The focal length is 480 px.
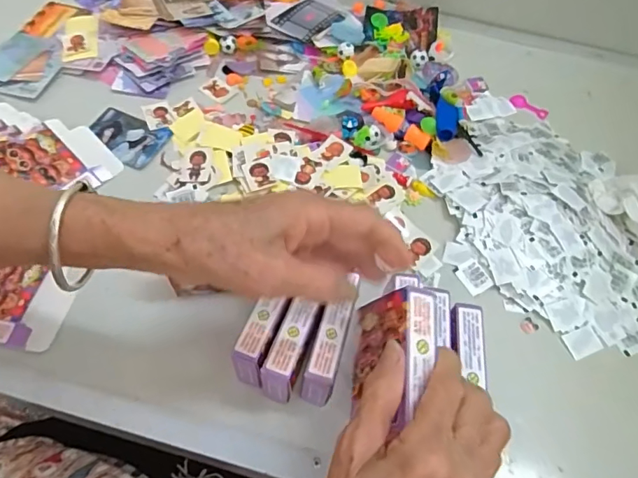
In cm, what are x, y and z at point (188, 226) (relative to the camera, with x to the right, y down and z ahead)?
(-6.5, -0.6, 23.8)

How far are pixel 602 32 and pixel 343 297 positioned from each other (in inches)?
25.81

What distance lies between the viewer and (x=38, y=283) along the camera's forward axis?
16.40 inches

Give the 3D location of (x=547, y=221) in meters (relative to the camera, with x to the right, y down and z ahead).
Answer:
(0.219, -0.016, 0.460)

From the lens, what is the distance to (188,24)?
0.587m

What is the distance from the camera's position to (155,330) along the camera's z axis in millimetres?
408

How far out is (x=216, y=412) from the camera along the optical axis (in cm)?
37.3

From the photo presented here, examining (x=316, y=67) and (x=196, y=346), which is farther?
(x=316, y=67)

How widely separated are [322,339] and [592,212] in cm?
31.0

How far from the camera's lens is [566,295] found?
0.439 metres

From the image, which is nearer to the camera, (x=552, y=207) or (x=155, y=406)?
(x=155, y=406)

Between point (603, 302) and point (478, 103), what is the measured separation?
10.81 inches

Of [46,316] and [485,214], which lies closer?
[46,316]

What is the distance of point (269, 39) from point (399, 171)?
253 millimetres

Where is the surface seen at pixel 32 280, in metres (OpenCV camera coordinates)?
(-0.249, 0.036, 0.417)

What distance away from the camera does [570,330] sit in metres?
0.431

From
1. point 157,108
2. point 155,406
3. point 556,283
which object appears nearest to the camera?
point 155,406

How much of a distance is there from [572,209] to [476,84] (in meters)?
0.217

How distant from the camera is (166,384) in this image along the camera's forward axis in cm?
38.4

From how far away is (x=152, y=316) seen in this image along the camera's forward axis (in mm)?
416

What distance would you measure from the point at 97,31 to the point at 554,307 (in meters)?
0.604

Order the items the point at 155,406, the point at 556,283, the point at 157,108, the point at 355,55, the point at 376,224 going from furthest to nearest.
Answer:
the point at 355,55 → the point at 157,108 → the point at 556,283 → the point at 155,406 → the point at 376,224

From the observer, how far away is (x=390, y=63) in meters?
0.602
